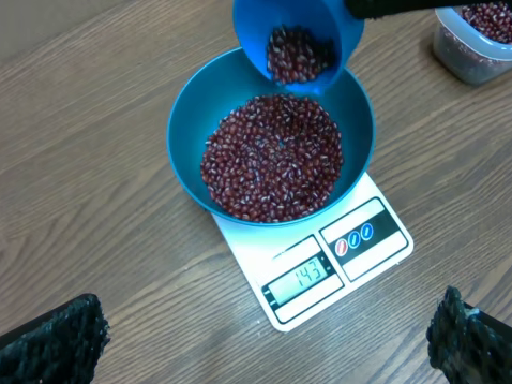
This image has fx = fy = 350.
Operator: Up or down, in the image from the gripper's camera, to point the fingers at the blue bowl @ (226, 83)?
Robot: up
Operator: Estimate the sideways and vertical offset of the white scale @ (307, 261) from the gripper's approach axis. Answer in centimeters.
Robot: 3.1 cm right and 12.7 cm down
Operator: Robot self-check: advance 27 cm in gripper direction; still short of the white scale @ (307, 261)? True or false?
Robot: false
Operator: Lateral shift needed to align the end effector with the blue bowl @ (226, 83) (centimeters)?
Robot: 4.5 cm left
